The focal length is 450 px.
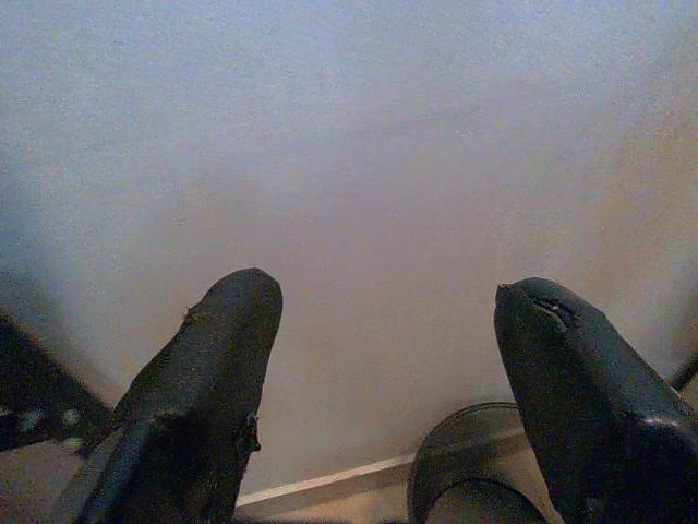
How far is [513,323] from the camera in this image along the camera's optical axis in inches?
3.66

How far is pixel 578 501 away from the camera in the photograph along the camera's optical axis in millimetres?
68

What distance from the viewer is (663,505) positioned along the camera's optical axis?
0.184 feet

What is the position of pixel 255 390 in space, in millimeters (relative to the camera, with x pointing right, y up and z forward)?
(-18, -24, 82)

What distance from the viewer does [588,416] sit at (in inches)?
2.57

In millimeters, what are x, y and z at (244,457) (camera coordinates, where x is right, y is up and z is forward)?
(-19, -35, 78)

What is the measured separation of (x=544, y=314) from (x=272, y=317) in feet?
0.179

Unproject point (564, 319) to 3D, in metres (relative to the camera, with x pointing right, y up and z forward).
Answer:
(0.036, -0.010, 0.076)

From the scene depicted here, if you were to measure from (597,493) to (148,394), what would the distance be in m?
0.065

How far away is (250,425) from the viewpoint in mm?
80

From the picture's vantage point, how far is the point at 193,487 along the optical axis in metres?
0.061

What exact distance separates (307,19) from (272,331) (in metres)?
0.171

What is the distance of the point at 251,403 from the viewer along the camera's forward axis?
0.263 ft

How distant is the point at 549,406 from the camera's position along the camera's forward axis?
76 millimetres

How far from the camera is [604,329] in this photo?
0.237ft
